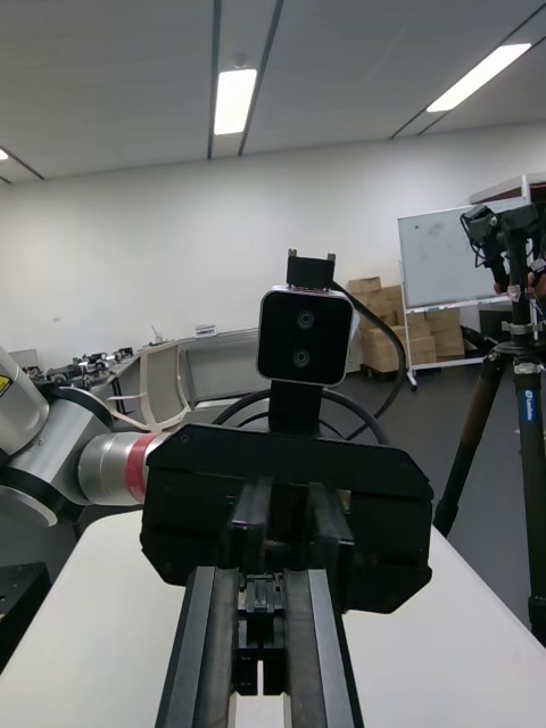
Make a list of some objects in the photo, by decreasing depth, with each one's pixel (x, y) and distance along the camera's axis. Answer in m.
1. brown cardboard box: [356, 287], 4.874 m
2. brown cardboard box: [395, 291], 4.874 m
3. brown cardboard box: [449, 342], 4.848 m
4. brown cardboard box: [445, 320], 4.822 m
5. brown cardboard box: [413, 317], 4.759 m
6. whiteboard: [437, 255], 4.416 m
7. white mesh chair: [162, 398], 2.983 m

